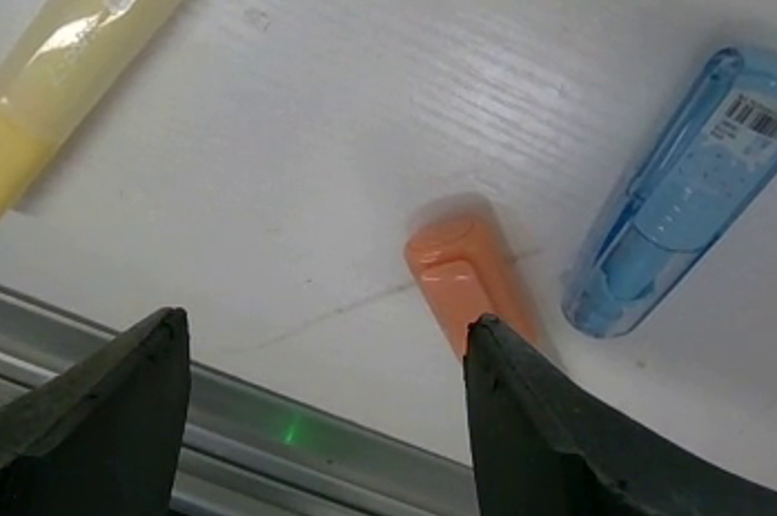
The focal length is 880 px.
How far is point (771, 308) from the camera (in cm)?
23.1
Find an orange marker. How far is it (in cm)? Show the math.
Position in the image: (461, 274)
Edges: (431, 306), (512, 271)
Size in the image = sqrt((512 - 431)^2 + (306 - 271)^2) = 88 px
Real size: about 2.3 cm
Depth = focal length * real size / size in the image = 880 * 2.3 / 88 = 23.0 cm
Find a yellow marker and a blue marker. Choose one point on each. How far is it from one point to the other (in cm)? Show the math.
Yellow marker: pixel (85, 38), depth: about 20.5 cm
Blue marker: pixel (689, 194), depth: about 20.2 cm
Gap in the image plane: about 14.5 cm
Depth gap = 20.5 - 20.2 = 0.3 cm
Total distance = sqrt(gap in the image plane^2 + depth gap^2) = sqrt(14.5^2 + 0.3^2) = 14.5 cm
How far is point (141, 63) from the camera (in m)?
0.222
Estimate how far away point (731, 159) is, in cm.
19.5
